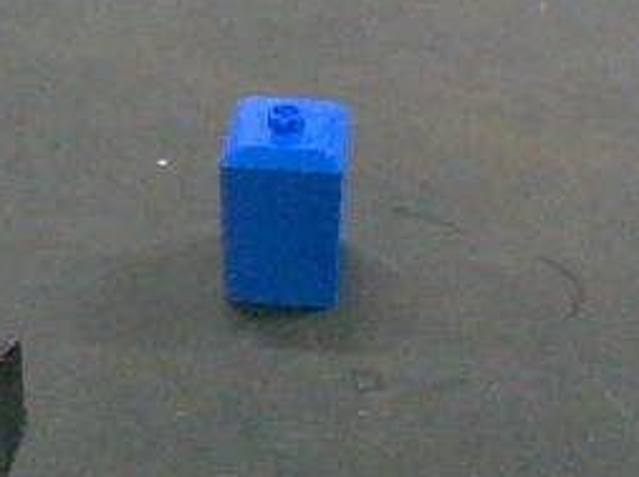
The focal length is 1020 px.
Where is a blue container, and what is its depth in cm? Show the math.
Pixel: (284, 142)
Edges: (275, 303), (286, 99)
Apparent size = √((286 - 275)² + (303 - 99)²) = 204 px
True size ≈ 8.0 cm
Depth = focal length × true size / apparent size = 1020 × 8.0 / 204 = 40.0 cm
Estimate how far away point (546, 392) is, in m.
0.368
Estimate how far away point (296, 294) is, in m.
0.393
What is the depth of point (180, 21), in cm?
61.2
